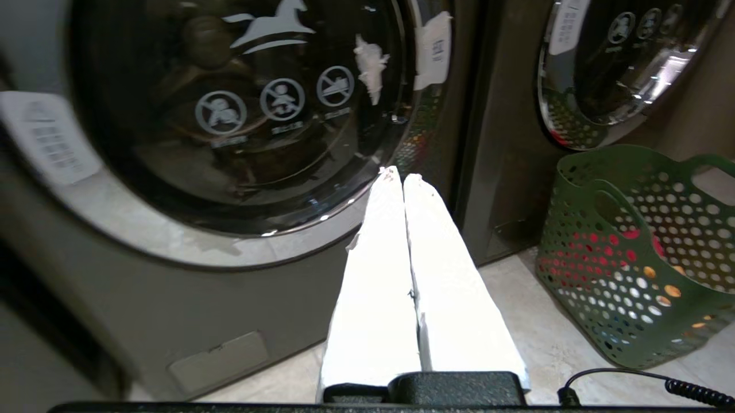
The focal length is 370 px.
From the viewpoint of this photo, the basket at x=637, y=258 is 64.4 cm away.
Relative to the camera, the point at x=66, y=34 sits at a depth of 33.5 cm.
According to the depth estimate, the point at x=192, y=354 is 64.2 cm from the camera.
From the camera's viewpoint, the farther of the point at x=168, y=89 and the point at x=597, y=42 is the point at x=597, y=42.
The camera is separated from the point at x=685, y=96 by 89.8 cm.
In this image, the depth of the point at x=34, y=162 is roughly 37.7 cm.
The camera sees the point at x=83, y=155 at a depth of 39.6 cm.
